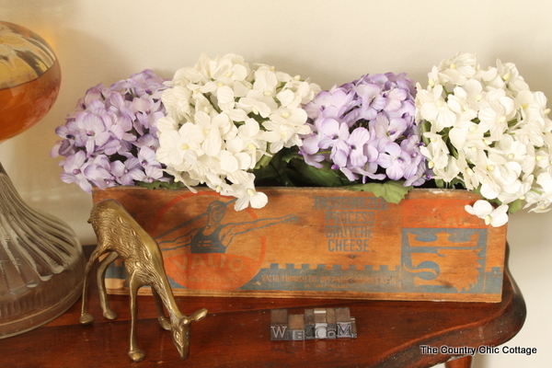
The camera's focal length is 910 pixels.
please estimate depth for the brass deer figurine
Answer in inches. Just the number.
24.3
Find the distance between the purple hydrangea bloom @ (367, 131) and the camera. Answer in inches. Just the number.
24.6
Compute the depth of the wooden crate @ (319, 245) in camera coordinates. Answer in inches. Just the number.
26.2
Give me the depth of the spot at pixel (257, 214). Answer in inches. Just the number.
26.0
What's the depth to the spot at pixel (185, 138) (inches)? Just the number.
24.0
What distance separates the spot at pixel (416, 163) from the camera (inches)? Just the number.
24.8
